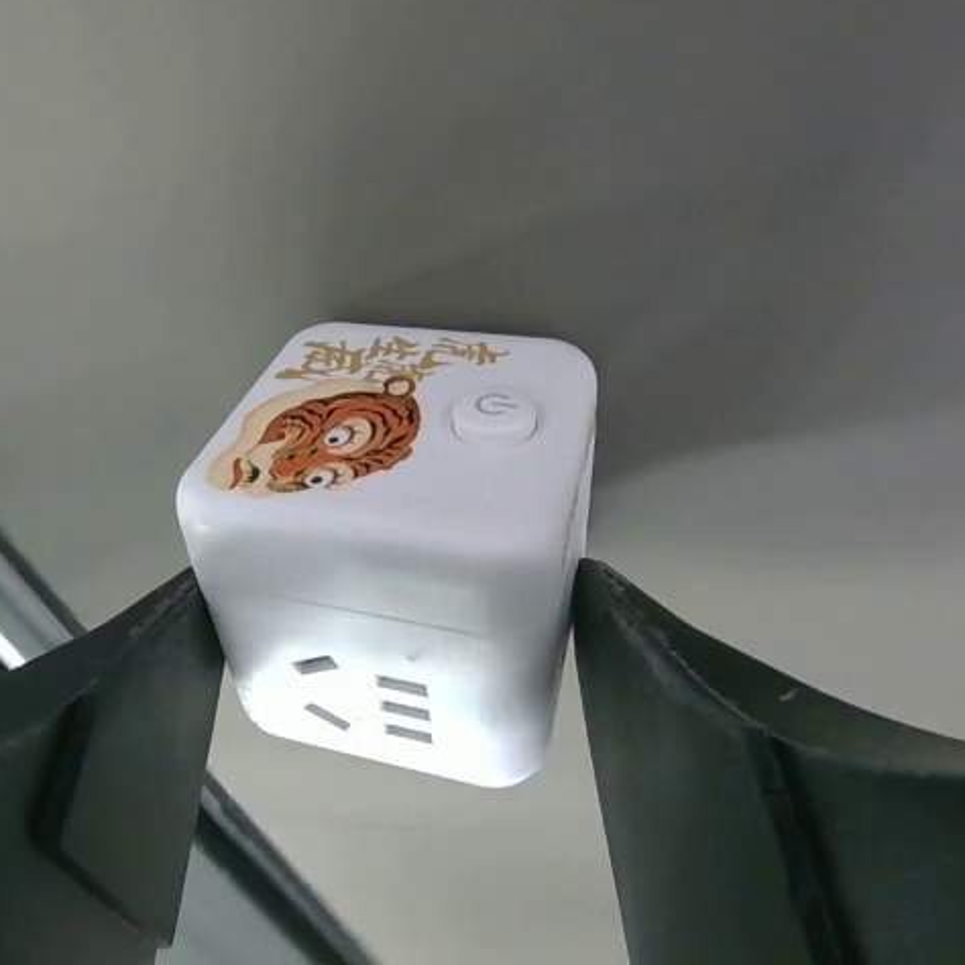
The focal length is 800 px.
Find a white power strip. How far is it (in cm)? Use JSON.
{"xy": [385, 505], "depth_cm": 10.6}
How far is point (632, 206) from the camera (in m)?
0.126
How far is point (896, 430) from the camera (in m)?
0.138
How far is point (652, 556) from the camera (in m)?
0.171
